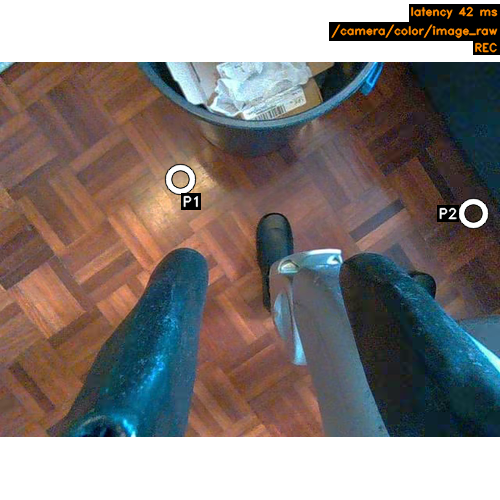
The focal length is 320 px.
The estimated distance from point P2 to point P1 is 0.609 metres.
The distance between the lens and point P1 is 0.634 metres.
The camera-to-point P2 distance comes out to 0.649 metres.
